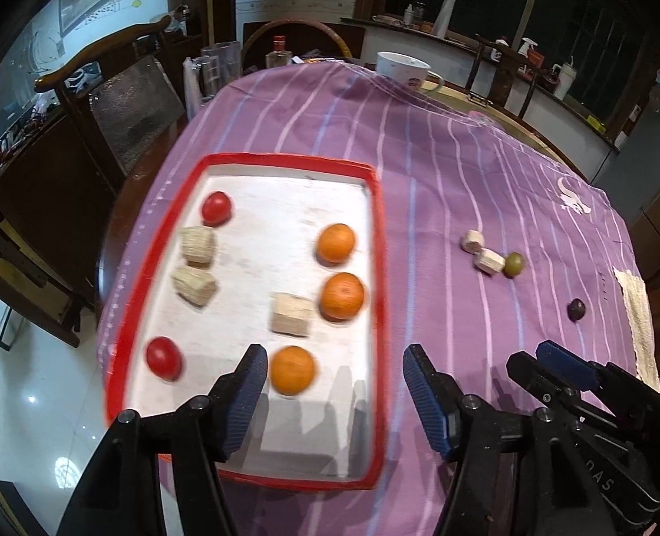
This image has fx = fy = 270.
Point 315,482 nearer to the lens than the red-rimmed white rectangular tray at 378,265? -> yes
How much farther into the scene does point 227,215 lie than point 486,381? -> 0.054 m
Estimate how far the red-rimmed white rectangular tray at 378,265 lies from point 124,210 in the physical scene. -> 0.358 m
